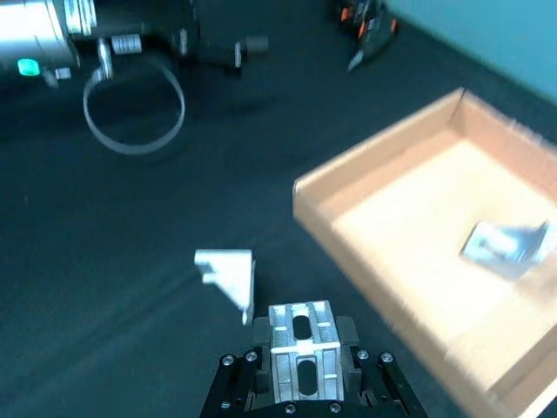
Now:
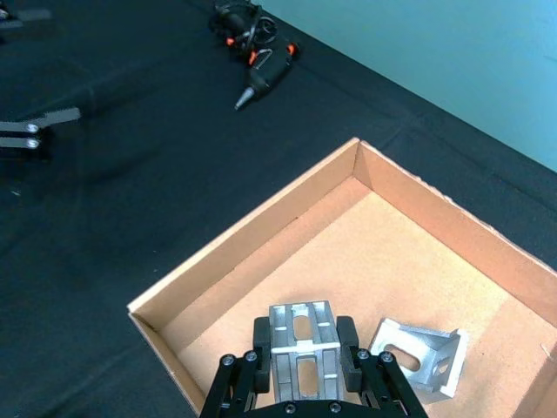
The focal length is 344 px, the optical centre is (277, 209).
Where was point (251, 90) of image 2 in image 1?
[361, 53]
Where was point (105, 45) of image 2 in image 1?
[232, 14]
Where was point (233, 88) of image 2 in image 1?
[343, 55]
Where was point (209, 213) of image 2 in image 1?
[331, 143]
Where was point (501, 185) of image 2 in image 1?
out of view
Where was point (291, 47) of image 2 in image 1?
[394, 22]
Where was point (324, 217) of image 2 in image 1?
[425, 153]
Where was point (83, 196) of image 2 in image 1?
[231, 122]
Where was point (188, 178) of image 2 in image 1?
[312, 117]
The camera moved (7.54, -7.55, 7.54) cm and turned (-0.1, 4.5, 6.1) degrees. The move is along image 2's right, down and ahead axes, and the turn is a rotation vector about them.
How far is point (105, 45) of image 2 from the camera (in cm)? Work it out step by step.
Match in image 1: (232, 14)
Lens distortion: small
Corrected for the turn = (232, 14) rotated by (0.1, -4.5, -6.1) degrees = (183, 18)
Shift in x = 183 - 105 = 78 px
Pixels from centre = 183 - 277 = -94 px
Depth = (focal length * move right - pixels from centre * move ahead) / shift = (344 * 7.54 - (-94) * 7.54) / 78 = (2593.76 - (-708.76)) / 78 = 3302.52 / 78 = 42.3 cm
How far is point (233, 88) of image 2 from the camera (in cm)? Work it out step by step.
Match in image 1: (343, 55)
Lens distortion: small
Corrected for the turn = (343, 55) rotated by (0.1, -4.5, -6.1) degrees = (299, 51)
Shift in x = 299 - 233 = 66 px
Pixels from centre = 299 - 277 = 22 px
Depth = (focal length * move right - pixels from centre * move ahead) / shift = (344 * 7.54 - 22 * 7.54) / 66 = (2593.76 - 165.88) / 66 = 2427.88 / 66 = 36.8 cm
